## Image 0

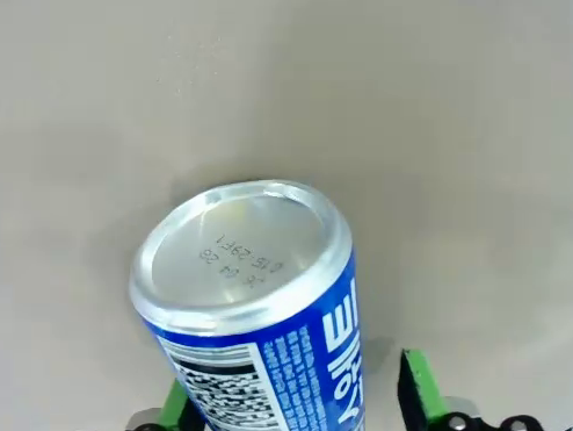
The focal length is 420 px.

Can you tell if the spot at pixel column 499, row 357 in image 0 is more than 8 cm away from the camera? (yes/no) Yes.
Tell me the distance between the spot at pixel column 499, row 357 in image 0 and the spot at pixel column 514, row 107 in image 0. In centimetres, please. ~12.4 cm.
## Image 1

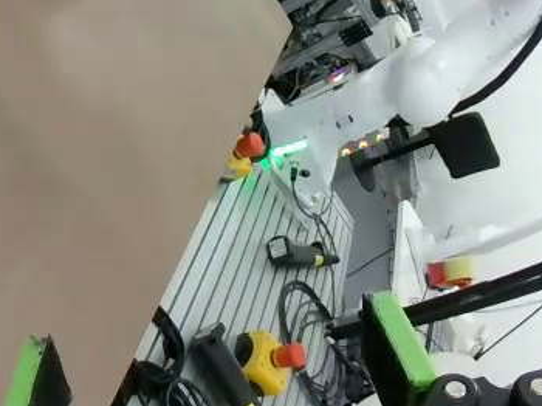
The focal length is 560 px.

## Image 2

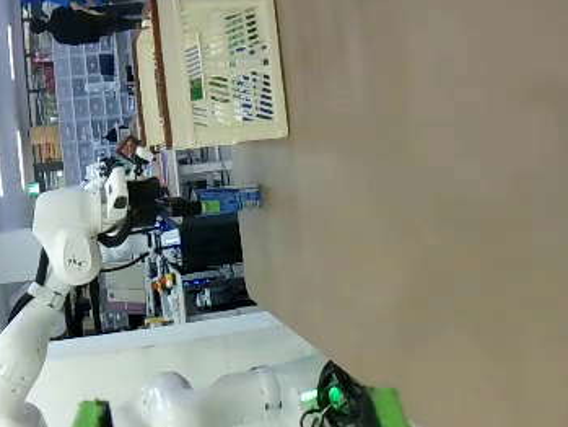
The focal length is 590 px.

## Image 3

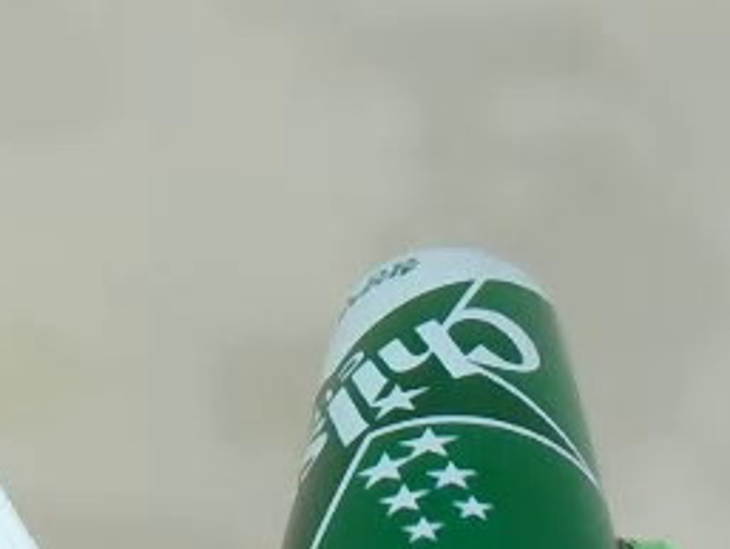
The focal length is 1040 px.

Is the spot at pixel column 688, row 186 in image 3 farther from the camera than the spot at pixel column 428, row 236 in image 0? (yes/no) Yes.
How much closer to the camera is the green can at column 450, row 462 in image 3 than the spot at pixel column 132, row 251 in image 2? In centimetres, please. 265.1 cm.
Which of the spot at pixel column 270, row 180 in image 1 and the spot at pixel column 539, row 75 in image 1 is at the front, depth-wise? The spot at pixel column 270, row 180 in image 1.
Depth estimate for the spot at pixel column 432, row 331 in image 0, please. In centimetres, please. ~17.2 cm.
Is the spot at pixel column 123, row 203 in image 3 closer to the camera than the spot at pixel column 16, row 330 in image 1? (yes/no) Yes.
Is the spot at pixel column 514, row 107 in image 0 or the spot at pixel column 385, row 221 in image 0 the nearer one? The spot at pixel column 514, row 107 in image 0.
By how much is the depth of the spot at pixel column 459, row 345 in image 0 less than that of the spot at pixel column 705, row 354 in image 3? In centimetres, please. 13.9 cm.
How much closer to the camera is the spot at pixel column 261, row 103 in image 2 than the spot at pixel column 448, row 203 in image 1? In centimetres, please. 339.4 cm.
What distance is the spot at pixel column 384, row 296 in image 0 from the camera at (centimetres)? ~16.1 cm.
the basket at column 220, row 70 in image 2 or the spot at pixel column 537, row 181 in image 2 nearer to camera The spot at pixel column 537, row 181 in image 2.
